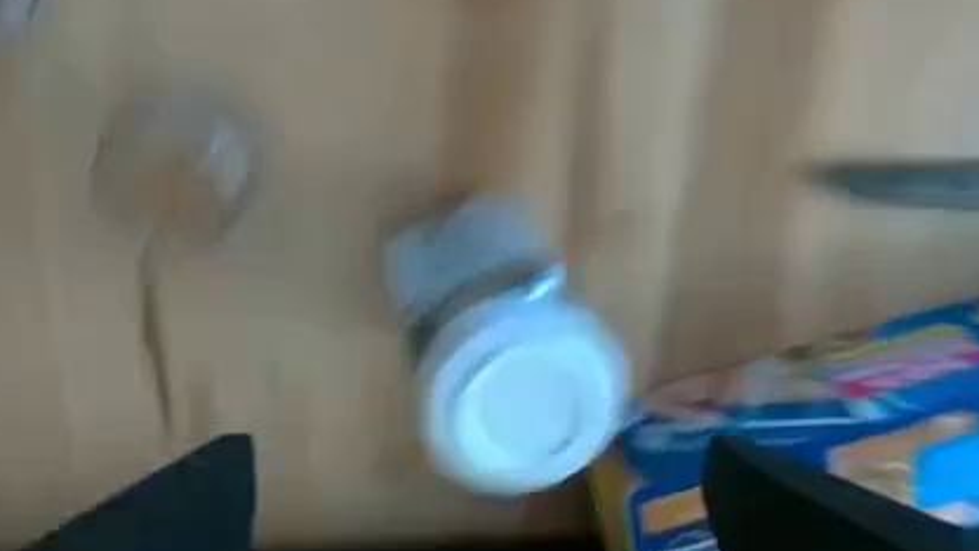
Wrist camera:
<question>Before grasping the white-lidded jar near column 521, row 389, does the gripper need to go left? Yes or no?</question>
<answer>No.</answer>
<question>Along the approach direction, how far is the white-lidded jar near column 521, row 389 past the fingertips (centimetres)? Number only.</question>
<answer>5.8</answer>
